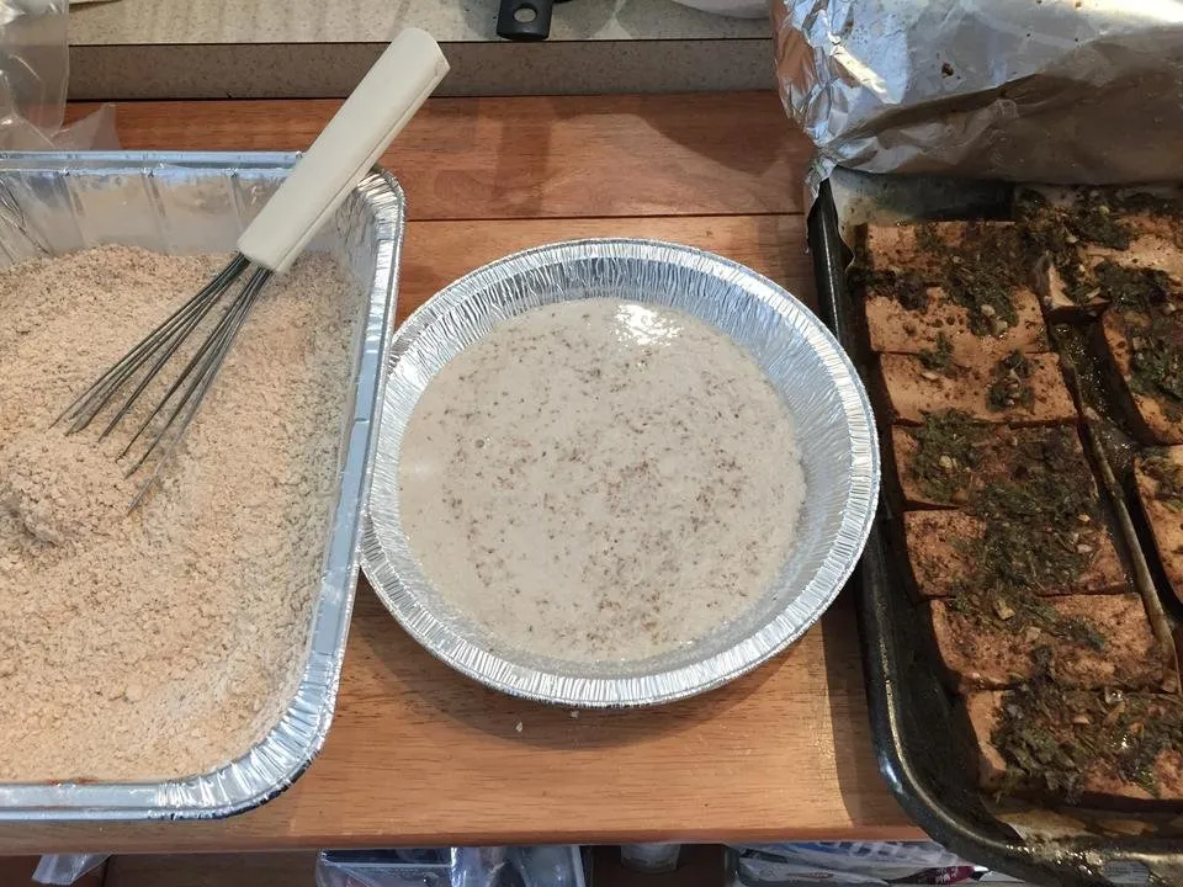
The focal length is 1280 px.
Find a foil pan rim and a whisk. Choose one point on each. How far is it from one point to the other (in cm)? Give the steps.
Foil pan rim: pixel (694, 670), depth ≈ 50.7 cm
Whisk: pixel (261, 258), depth ≈ 55.6 cm
Offset in the image plane ≈ 25.0 cm
Depth offset = 55.6 − 50.7 = 4.9 cm
Total distance = √(offset in the image plane² + depth offset²) = √(25.0² + 4.9²) = 25.5 cm
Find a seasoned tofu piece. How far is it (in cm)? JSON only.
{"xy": [1048, 641], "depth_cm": 53.7}
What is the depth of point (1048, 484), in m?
0.576
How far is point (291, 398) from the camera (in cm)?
56.6
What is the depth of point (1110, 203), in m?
0.661
